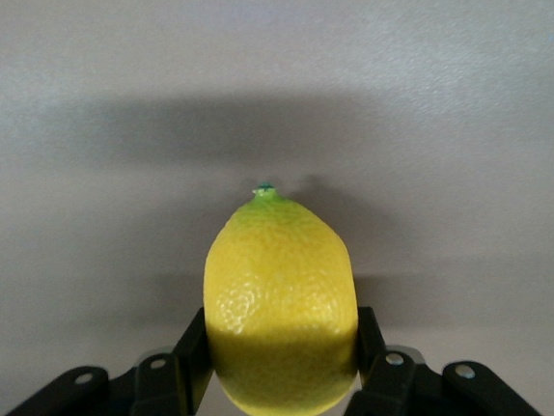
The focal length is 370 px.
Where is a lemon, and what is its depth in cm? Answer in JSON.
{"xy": [280, 294], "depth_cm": 12.6}
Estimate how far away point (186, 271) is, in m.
0.185
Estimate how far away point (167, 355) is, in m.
0.116
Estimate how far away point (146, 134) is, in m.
0.170
